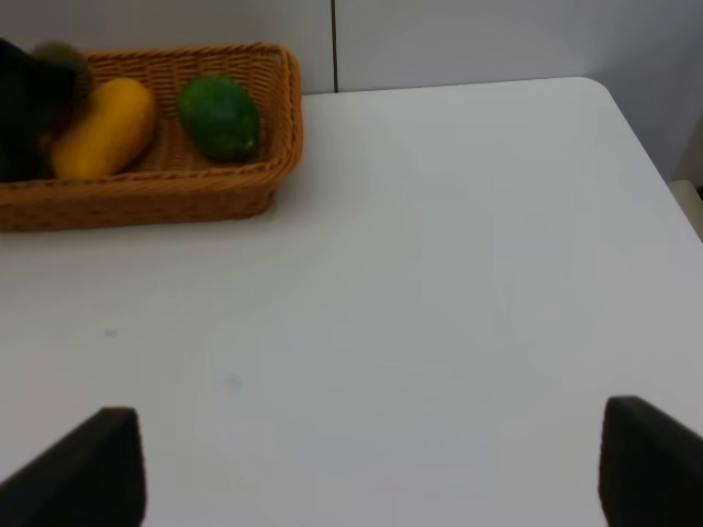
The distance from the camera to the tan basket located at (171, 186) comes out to 489 millimeters.
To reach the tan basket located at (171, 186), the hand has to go left.
